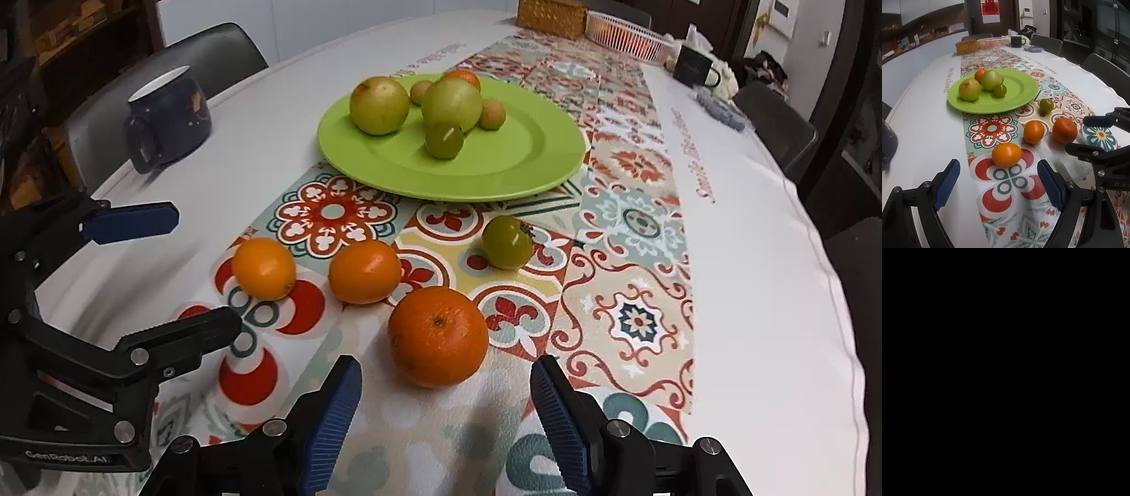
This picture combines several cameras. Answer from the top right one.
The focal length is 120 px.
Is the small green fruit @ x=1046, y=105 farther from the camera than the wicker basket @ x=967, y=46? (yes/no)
no
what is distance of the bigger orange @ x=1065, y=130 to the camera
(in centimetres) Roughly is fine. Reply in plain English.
The range from the camera to the bigger orange @ x=1065, y=130 is 15 centimetres.
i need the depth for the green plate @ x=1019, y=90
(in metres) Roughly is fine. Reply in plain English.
In this image, the depth of the green plate @ x=1019, y=90 is roughly 0.28 metres.
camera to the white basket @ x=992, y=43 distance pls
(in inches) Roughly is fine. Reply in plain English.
The white basket @ x=992, y=43 lies at roughly 29 inches from the camera.
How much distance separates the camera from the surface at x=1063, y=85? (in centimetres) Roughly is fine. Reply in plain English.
From where the picture was taken, the surface at x=1063, y=85 is about 31 centimetres away.
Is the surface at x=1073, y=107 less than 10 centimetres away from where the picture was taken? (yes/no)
no
